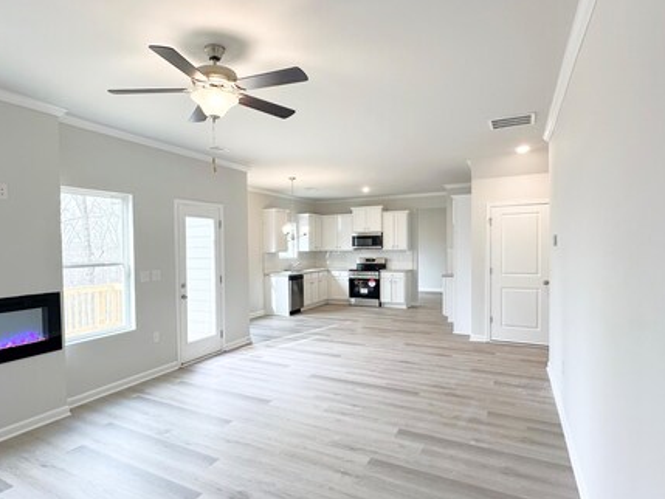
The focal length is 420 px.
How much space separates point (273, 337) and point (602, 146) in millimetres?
5345

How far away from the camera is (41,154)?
3.21 meters

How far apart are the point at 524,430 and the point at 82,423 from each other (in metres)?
3.57

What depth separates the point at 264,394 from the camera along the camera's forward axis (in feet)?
13.1

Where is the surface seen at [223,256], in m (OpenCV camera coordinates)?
(-1.53, 0.10, 5.55)

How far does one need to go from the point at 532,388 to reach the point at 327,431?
231 centimetres

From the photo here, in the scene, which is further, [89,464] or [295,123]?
[295,123]

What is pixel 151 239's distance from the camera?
173 inches

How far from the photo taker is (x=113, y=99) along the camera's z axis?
3.21 meters

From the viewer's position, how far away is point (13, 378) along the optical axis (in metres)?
2.99

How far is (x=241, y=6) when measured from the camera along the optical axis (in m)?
2.09

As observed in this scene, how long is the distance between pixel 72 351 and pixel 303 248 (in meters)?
6.70

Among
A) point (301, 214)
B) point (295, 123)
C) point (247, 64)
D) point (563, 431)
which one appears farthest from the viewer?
point (301, 214)

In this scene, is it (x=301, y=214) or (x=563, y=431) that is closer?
(x=563, y=431)

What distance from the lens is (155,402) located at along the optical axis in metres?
3.70

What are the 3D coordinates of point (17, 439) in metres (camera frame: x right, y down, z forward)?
(-2.46, 1.48, 2.91)

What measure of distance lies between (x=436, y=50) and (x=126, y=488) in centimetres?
332

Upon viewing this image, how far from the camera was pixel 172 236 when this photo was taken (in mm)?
4694

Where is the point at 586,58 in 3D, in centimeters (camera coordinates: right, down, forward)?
(133, -102, 245)

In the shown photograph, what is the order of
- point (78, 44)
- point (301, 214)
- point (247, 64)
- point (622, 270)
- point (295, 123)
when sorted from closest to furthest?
1. point (622, 270)
2. point (78, 44)
3. point (247, 64)
4. point (295, 123)
5. point (301, 214)

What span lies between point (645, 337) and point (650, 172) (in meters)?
0.50

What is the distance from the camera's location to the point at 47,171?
326cm

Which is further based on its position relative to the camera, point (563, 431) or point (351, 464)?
point (563, 431)
